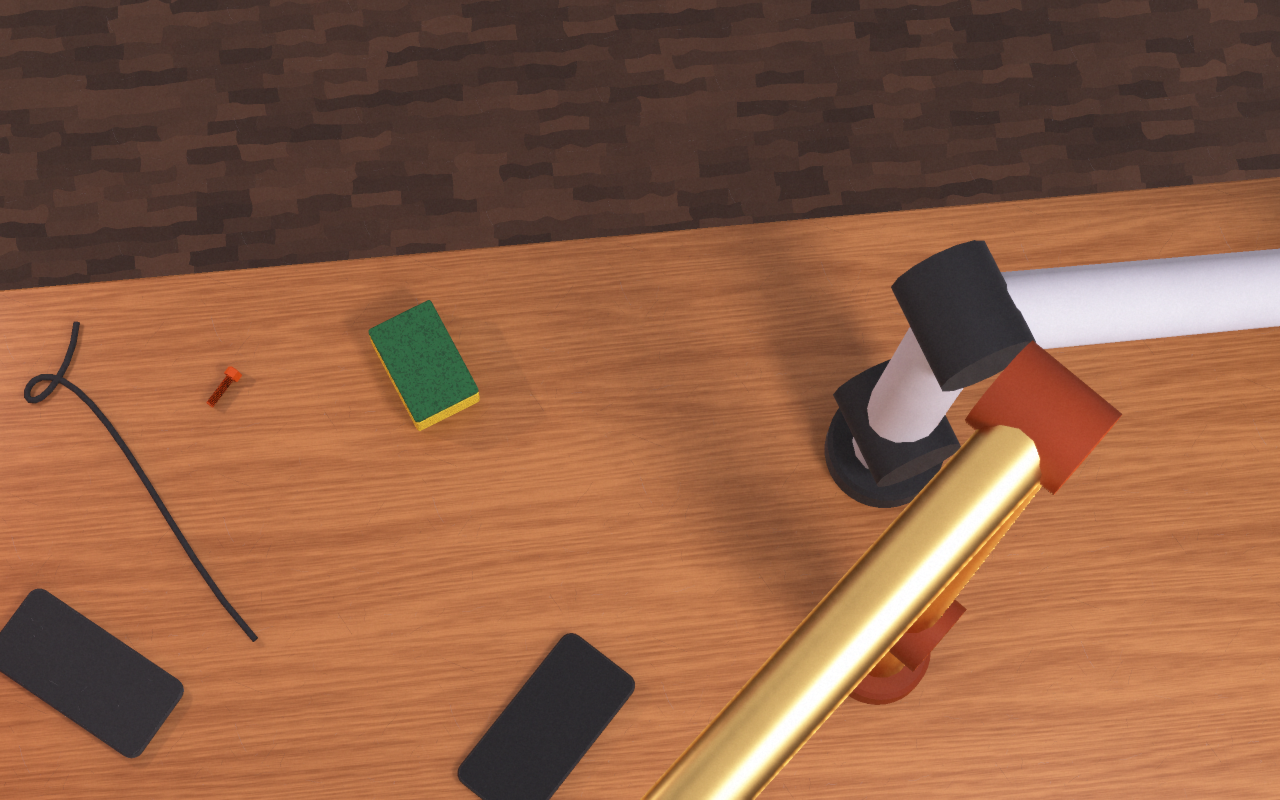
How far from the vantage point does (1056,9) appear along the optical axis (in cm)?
320.8

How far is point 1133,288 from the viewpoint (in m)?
1.84

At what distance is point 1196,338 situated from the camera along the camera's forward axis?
2198mm

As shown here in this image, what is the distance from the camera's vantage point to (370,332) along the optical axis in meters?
2.15

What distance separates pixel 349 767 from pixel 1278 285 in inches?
33.03

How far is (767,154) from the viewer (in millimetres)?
3145

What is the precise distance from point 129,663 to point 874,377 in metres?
0.66

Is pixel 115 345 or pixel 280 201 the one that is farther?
pixel 280 201

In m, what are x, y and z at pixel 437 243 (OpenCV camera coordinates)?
(-0.249, -0.193, 3.103)

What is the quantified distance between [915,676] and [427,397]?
471mm

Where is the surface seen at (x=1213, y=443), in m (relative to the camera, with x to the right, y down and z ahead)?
(0.494, 0.038, 2.173)

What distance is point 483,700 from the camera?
2.10 metres

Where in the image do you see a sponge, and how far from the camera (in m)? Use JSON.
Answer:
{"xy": [424, 365], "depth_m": 2.140}

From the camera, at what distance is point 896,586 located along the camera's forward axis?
58.23 inches

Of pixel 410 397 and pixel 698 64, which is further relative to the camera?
pixel 698 64

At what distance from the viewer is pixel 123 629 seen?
2.11 meters

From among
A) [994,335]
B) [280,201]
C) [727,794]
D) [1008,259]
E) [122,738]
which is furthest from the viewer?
[280,201]

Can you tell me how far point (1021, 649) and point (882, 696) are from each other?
13.5 cm
